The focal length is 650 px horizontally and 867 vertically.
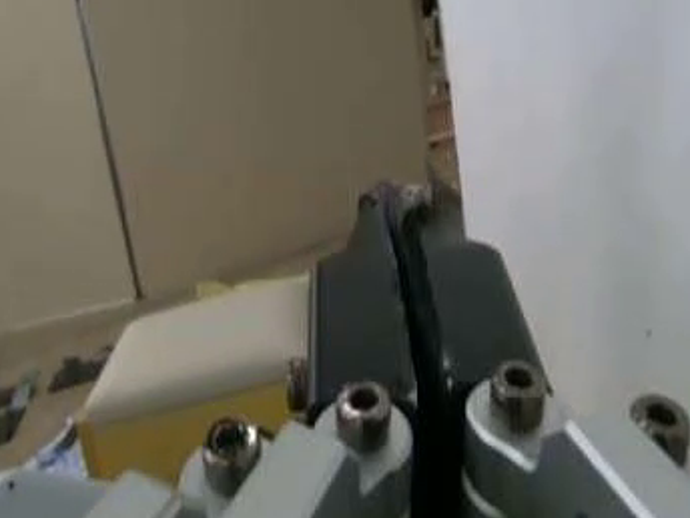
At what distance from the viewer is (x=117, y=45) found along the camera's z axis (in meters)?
2.34

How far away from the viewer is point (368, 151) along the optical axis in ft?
8.51

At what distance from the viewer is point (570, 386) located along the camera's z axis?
852 mm

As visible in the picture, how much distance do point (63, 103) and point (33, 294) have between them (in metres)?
0.58

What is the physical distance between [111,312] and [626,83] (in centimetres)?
227.9

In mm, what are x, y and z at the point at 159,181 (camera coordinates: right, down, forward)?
(-716, -223, 2471)

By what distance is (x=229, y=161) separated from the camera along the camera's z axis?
98.66 inches

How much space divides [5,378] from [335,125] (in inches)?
54.79

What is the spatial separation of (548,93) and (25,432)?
1767mm

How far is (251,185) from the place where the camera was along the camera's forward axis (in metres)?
2.54

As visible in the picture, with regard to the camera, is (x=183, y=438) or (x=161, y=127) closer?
(x=183, y=438)

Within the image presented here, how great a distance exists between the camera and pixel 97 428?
91.1 centimetres

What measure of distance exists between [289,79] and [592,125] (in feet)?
6.25

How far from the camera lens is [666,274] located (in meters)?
0.61

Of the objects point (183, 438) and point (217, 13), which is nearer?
point (183, 438)

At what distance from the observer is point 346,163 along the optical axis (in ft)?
8.49

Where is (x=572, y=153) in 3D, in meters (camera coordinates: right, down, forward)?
(0.259, -0.091, 0.748)

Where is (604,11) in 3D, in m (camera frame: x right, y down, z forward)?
(0.254, -0.182, 0.637)

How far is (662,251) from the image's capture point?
613 mm

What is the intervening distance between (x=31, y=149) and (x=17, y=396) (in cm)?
69.7
